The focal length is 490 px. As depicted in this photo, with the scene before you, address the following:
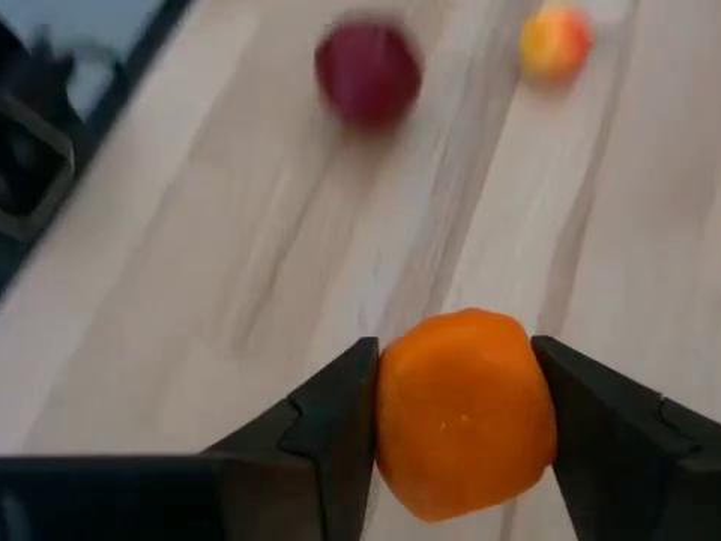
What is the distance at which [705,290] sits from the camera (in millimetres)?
180

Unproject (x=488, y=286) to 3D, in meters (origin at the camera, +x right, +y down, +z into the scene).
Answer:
(0.053, 0.007, 0.195)

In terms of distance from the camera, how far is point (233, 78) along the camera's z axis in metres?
0.254

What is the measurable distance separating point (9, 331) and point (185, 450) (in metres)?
0.099

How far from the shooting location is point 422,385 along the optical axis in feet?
0.292

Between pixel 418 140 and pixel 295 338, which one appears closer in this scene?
pixel 295 338

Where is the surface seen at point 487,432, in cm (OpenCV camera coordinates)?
(2.3, 2.9, 8.6)

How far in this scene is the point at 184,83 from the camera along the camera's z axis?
25.7 cm

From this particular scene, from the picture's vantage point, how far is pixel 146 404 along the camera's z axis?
0.201 meters

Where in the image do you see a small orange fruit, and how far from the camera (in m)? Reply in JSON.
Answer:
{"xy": [466, 406], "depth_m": 0.087}

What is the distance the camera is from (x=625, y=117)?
21.1 centimetres

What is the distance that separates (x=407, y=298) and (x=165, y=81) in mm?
173

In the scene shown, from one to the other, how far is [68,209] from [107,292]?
0.050 meters

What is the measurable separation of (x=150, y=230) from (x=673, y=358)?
228mm

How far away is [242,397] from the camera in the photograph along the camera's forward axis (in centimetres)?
19.6

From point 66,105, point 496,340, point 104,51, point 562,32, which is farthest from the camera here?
point 104,51

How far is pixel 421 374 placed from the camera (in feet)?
0.294

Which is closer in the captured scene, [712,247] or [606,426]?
[606,426]
